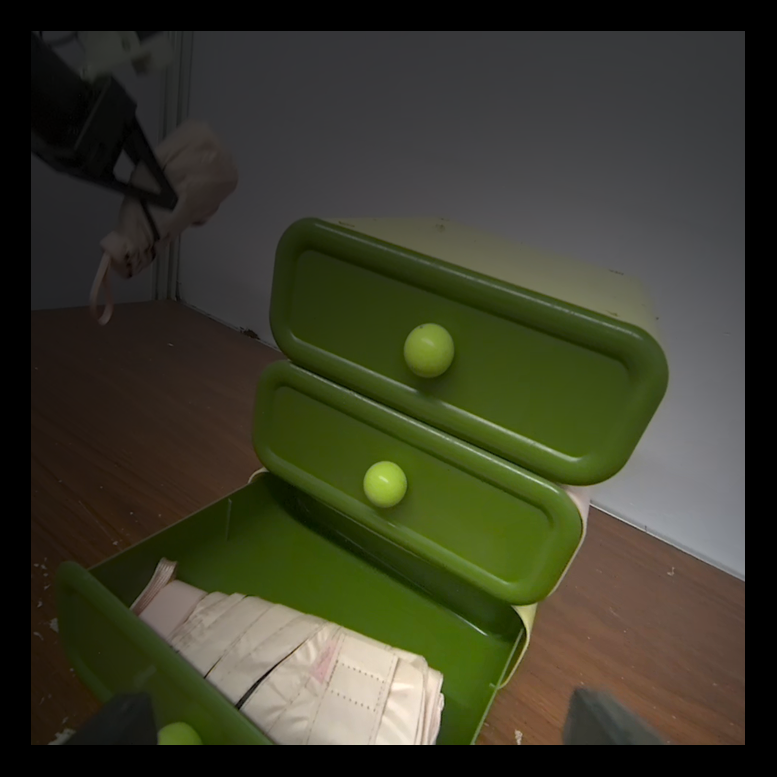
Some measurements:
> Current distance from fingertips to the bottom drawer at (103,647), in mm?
189 mm.
